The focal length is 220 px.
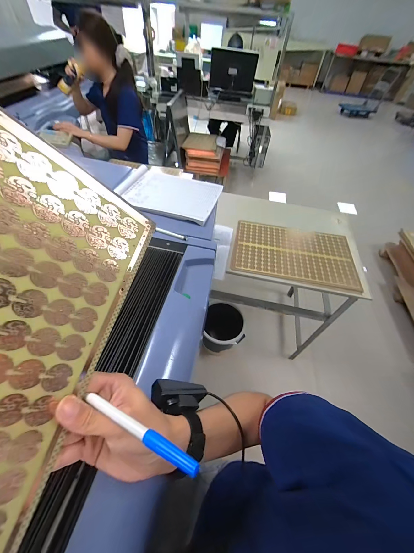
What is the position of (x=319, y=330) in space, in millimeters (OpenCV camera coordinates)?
(503, 243, 974)

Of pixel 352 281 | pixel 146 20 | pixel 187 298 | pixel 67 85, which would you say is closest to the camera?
pixel 187 298

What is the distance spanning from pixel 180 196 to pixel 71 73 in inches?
49.05

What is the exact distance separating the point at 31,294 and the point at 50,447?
0.129 metres

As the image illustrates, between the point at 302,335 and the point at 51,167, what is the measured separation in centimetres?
135.1

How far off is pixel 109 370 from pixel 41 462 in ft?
0.616

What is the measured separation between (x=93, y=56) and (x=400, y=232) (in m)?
2.374

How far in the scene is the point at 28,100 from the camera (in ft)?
4.755

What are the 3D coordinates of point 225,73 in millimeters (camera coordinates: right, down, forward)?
(165, -1827, 1955)

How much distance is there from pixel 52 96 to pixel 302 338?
2366 millimetres

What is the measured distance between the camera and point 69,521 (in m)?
0.260

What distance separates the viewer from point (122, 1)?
180.0cm

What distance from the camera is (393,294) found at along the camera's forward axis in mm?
1683

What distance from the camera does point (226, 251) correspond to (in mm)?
870

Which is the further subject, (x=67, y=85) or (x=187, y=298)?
(x=67, y=85)

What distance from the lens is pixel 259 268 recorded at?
0.823 m

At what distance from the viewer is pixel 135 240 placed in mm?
242

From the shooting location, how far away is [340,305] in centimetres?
90.6

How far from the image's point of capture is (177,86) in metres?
2.014

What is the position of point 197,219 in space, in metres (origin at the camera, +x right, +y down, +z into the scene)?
(-0.026, -0.161, 0.615)

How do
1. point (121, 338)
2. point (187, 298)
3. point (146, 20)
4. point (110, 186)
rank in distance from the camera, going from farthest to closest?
point (146, 20)
point (110, 186)
point (187, 298)
point (121, 338)

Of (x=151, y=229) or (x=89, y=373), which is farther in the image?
(x=151, y=229)
